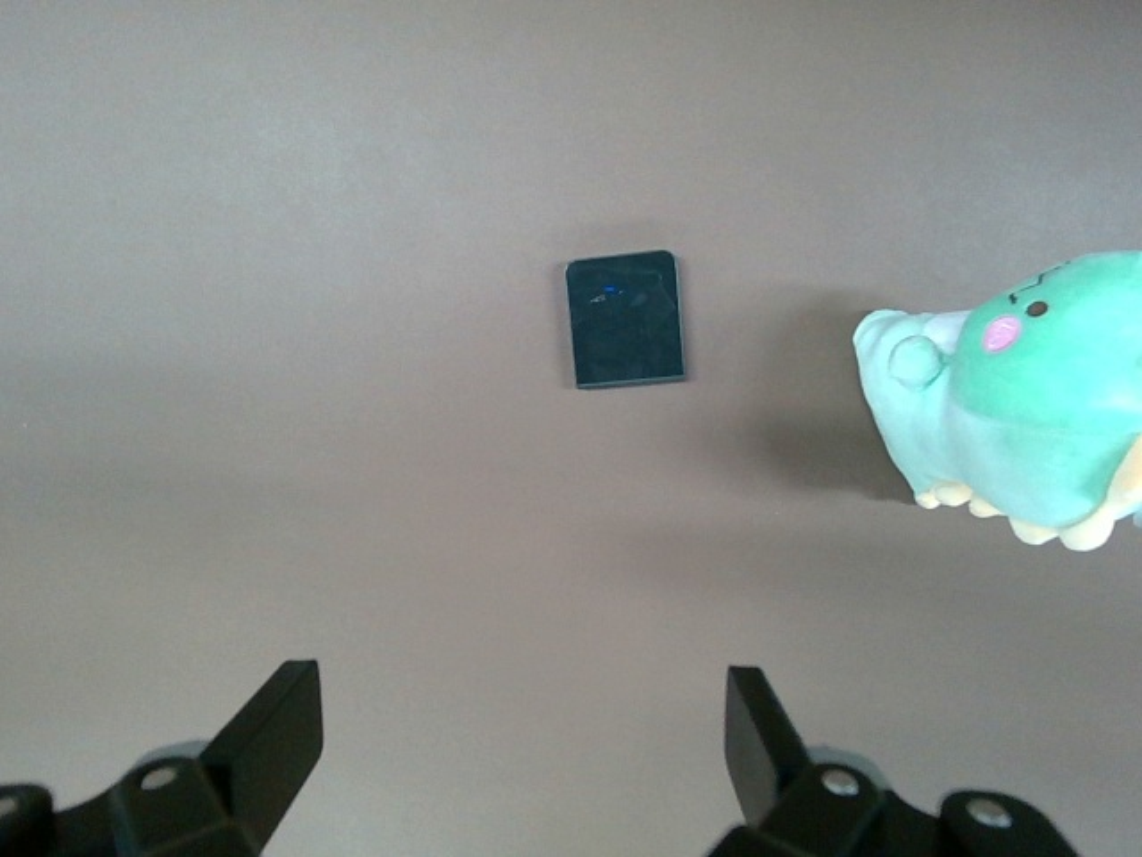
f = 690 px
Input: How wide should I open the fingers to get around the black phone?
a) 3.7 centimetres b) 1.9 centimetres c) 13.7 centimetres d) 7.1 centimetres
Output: d
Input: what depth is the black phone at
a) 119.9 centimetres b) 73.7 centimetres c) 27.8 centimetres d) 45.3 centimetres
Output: d
